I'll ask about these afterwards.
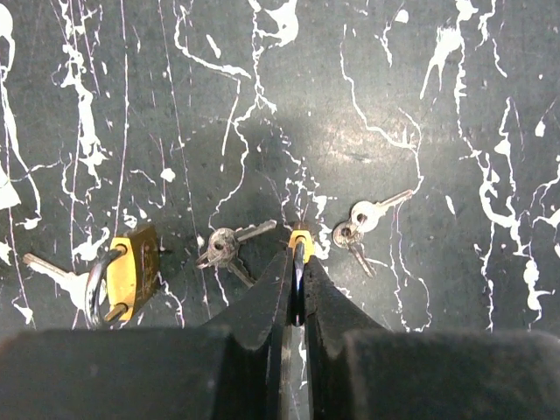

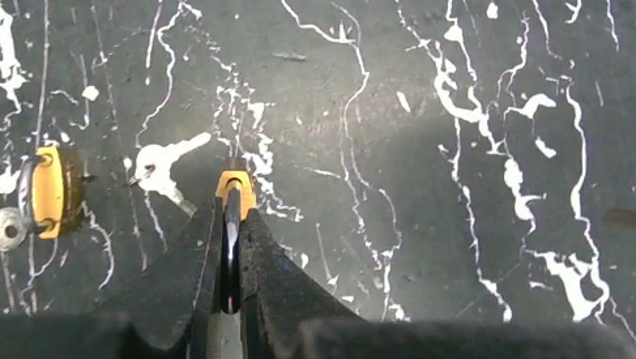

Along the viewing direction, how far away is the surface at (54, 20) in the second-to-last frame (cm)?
The camera is 17.9 cm from the surface at (54, 20) in the second-to-last frame.
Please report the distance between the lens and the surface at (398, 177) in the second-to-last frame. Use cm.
It's about 18.8 cm away.
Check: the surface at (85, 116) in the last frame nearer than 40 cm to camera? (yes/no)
Yes
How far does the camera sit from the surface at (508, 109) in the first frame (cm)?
I'd say 18.3 cm.
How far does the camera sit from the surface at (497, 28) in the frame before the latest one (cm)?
About 17.7 cm from the camera.
